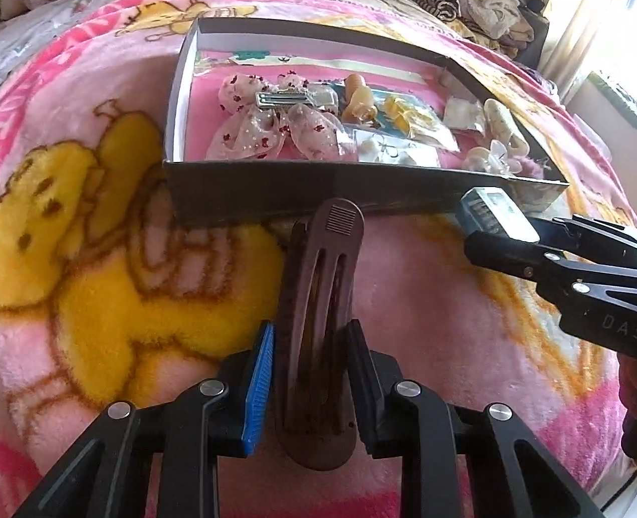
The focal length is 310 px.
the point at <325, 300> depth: 12.1 cm
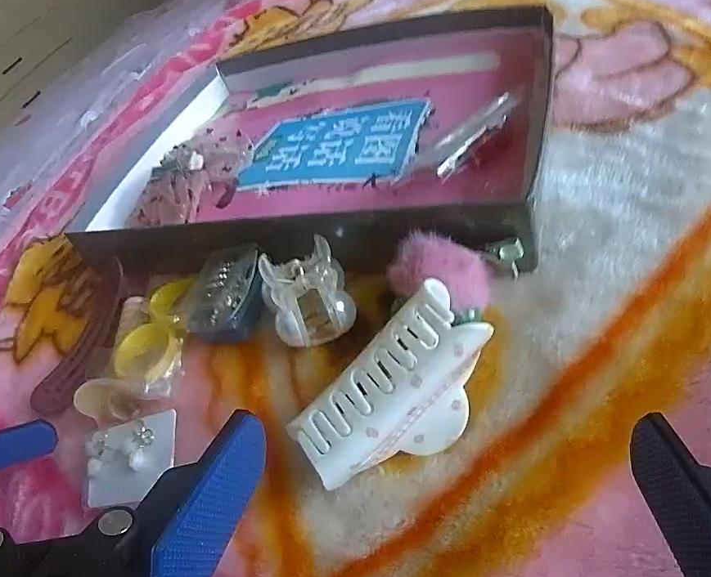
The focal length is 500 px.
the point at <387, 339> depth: 16.1 cm
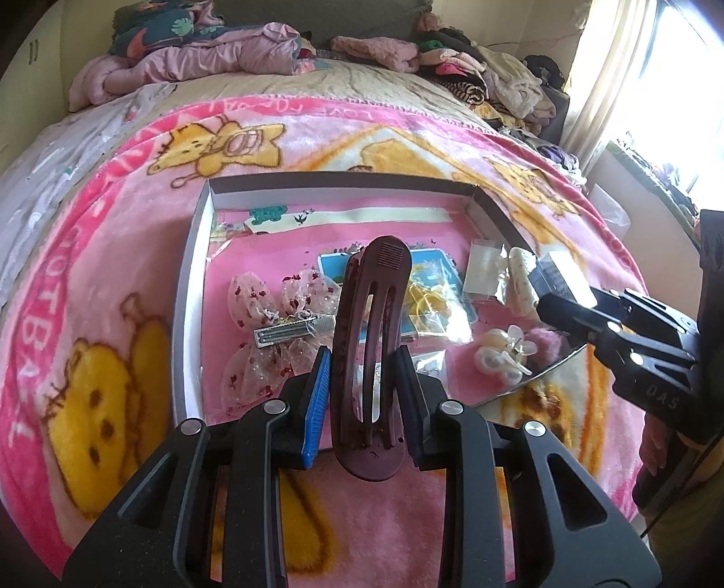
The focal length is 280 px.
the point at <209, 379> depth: 14.9 cm
